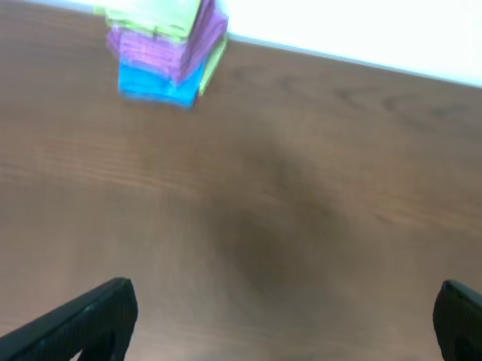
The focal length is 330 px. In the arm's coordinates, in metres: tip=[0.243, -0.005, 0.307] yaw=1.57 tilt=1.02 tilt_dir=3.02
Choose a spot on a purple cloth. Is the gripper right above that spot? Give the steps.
Purple cloth: at (170, 58)
Where the gripper would land: (223, 356)
Error right in the picture ≈ -0.115 m
Error up in the picture ≈ 0.357 m
Picture right, in the arm's axes = (cos(yaw), sin(yaw)) = (cos(1.57), sin(1.57)) = (0.001, 1.000)
Picture up, in the arm's axes = (-sin(yaw), cos(yaw)) = (-1.000, 0.001)
Move = error right × picture right + error up × picture up = -0.115 × (0.001, 1.000) + 0.357 × (-1.000, 0.001) = (-0.357, -0.115) m
Goal = tip + move = (0.243, -0.005) + (-0.357, -0.115) = (-0.114, -0.120) m
Length of the move = √((-0.357)² + (-0.115)²) = 0.375 m
Lined up (within 0.02 m)? 0.375 ≥ 0.02, so no
